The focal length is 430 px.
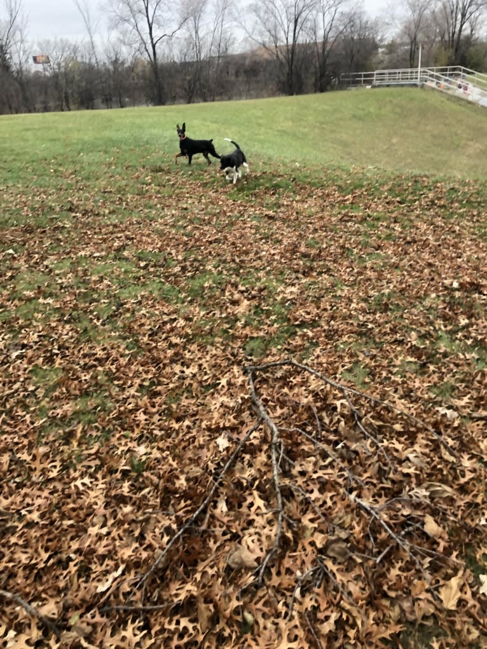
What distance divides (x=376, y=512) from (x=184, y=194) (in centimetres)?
1099

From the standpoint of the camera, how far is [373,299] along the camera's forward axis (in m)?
6.60

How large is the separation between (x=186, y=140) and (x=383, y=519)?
1375 centimetres

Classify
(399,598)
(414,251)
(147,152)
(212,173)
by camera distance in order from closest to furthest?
(399,598) < (414,251) < (212,173) < (147,152)

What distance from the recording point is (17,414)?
4773 mm

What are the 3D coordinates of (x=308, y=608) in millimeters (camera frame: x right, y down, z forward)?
(421, 1838, 2801)

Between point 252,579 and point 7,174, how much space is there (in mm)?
15796

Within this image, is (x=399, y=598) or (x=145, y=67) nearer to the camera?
(x=399, y=598)

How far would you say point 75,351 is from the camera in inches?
226

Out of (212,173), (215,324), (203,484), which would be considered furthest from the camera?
(212,173)

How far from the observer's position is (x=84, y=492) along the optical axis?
12.5 feet

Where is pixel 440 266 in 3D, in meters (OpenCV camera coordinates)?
(3.43, -1.02, 7.55)

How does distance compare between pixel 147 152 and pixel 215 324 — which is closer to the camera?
pixel 215 324

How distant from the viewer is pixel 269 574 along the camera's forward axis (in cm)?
305

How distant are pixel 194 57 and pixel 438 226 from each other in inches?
2415

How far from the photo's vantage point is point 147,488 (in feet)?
12.4

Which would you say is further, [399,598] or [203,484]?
[203,484]

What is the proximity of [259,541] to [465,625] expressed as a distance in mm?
1397

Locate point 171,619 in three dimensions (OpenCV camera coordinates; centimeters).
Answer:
(-47, 194, 285)

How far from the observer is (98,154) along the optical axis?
1767 cm

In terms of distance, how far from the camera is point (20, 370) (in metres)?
5.42

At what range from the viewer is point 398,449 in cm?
388

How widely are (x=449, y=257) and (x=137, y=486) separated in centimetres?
677
